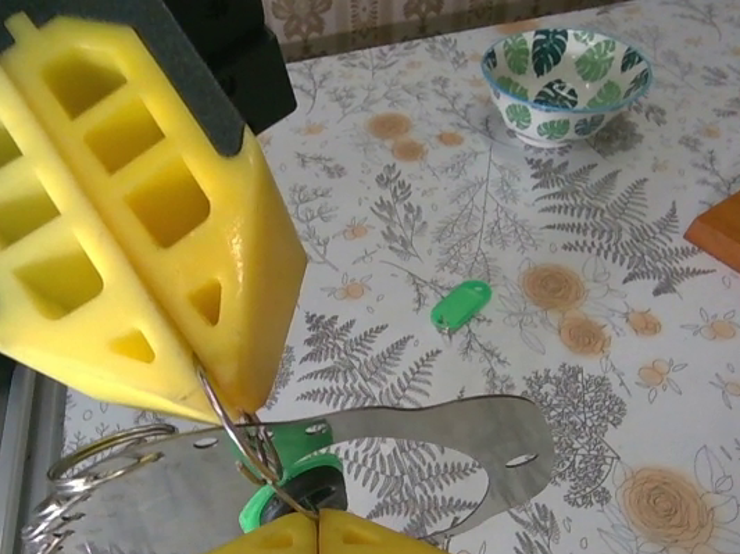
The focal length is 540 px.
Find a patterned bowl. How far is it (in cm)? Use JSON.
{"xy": [560, 82], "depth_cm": 46.2}
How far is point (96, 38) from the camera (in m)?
0.081
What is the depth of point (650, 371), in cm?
31.1
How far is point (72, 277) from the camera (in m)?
0.081
